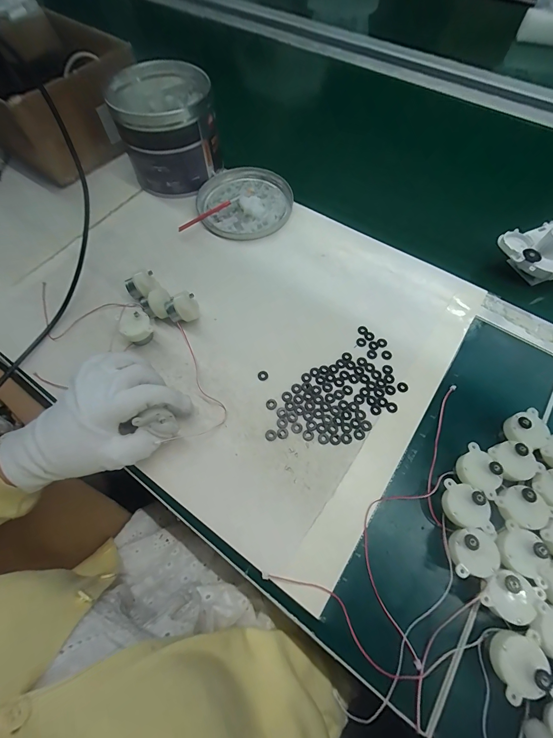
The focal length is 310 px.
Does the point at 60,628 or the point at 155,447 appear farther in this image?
the point at 155,447

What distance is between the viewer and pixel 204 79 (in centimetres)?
39.9

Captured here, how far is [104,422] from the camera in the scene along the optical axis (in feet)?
0.848

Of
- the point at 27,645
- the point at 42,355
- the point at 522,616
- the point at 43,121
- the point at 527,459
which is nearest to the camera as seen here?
the point at 27,645

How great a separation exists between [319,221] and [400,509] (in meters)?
0.348

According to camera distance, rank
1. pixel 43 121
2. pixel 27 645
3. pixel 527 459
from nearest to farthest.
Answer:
pixel 27 645
pixel 527 459
pixel 43 121

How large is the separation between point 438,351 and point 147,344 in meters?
0.315

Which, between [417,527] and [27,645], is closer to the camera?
[27,645]

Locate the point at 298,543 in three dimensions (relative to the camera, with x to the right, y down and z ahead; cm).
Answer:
(1.8, 14.4, 26.0)

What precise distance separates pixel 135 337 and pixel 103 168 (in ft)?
1.035

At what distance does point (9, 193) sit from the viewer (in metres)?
0.453

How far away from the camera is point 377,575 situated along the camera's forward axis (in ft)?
0.826

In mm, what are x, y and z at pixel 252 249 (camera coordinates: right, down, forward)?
(-30, -154, 404)

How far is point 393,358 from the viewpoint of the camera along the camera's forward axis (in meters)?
0.334

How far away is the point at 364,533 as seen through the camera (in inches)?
10.36

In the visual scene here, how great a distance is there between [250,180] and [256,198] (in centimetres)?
4.8

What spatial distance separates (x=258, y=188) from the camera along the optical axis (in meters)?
0.451

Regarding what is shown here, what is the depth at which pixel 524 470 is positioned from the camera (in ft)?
0.858

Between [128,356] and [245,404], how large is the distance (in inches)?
4.69

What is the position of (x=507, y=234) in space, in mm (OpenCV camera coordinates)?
(267, -155, 362)

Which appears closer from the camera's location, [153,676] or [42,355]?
[153,676]

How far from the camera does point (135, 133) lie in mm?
367

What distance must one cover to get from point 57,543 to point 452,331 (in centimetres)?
49.5
